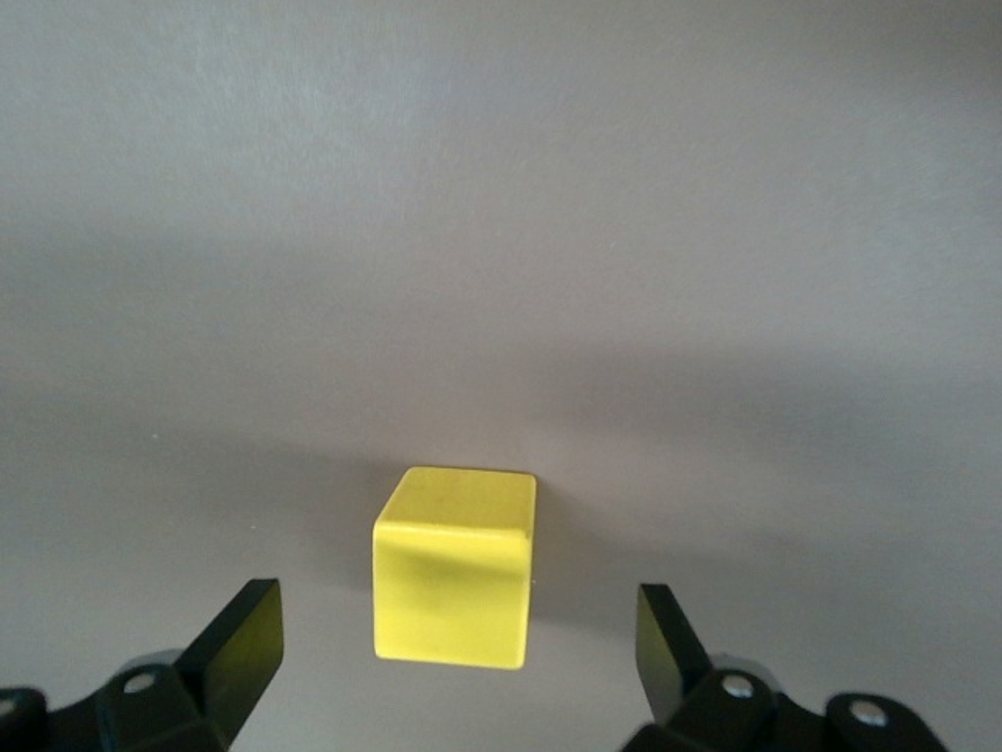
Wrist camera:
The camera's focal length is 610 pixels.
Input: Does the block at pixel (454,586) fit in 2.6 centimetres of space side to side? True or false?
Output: False
